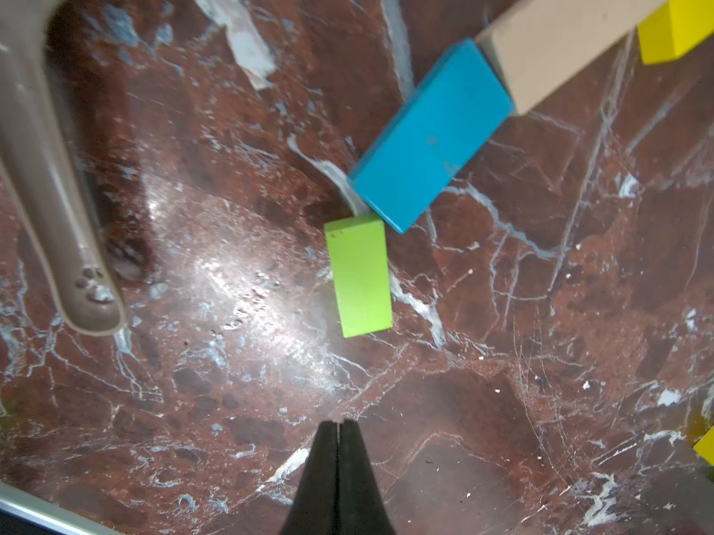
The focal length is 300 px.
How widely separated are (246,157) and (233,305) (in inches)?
2.47

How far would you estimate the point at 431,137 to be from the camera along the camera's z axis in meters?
0.110

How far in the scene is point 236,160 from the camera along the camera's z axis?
0.114 metres

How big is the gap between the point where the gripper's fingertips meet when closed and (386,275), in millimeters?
62

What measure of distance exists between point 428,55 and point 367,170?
1.82 inches

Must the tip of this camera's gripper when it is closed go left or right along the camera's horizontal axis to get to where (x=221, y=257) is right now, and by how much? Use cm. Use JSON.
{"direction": "left", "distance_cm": 5.4}

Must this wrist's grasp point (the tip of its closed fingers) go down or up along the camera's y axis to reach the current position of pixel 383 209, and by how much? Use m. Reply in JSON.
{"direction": "up", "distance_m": 0.071}

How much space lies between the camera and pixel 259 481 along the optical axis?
0.187 metres

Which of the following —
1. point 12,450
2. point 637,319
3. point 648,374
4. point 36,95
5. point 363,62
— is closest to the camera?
point 36,95

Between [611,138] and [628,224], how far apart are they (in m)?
0.047

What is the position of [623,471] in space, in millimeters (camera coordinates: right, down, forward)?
(219, 158, 262)

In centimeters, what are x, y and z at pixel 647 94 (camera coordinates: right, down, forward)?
(12.4, -7.0, 13.7)

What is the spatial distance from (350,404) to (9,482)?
0.623 feet

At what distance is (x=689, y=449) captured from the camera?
0.266 m

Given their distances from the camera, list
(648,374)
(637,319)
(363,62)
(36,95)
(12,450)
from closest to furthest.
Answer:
(36,95)
(363,62)
(12,450)
(637,319)
(648,374)

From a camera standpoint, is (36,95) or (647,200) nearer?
(36,95)

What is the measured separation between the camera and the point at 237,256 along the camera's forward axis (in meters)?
0.128

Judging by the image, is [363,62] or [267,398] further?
[267,398]

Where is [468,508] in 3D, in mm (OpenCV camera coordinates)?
(87, 177, 242)

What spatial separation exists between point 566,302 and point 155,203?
0.690 feet

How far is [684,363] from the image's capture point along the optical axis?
218 millimetres

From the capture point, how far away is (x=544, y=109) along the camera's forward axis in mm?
130

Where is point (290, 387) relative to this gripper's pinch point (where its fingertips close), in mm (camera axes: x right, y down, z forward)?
(-31, 11, 67)

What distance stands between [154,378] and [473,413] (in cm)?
18.7

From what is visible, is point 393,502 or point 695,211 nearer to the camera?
point 695,211

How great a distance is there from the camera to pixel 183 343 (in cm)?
14.0

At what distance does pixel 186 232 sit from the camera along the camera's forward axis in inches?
4.74
